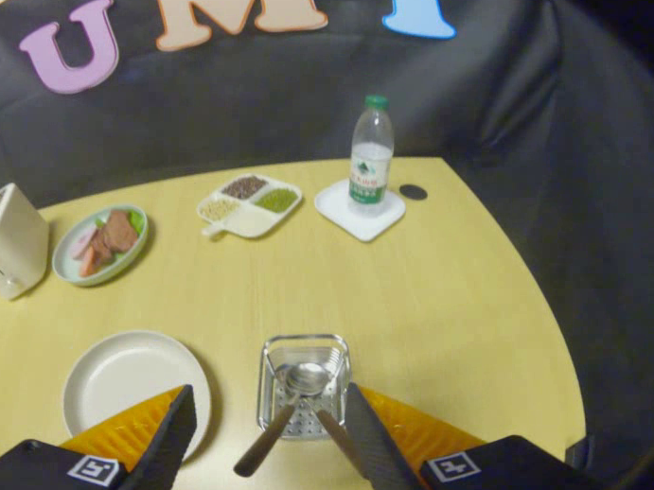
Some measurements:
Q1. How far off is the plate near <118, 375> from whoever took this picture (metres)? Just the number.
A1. 0.294

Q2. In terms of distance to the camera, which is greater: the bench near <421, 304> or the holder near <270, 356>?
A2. bench

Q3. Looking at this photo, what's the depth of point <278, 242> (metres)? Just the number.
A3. 0.495

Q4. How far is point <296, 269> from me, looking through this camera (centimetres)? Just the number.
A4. 45.3

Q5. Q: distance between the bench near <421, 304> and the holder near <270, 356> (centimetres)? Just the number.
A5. 23.3

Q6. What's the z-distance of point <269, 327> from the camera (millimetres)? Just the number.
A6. 379

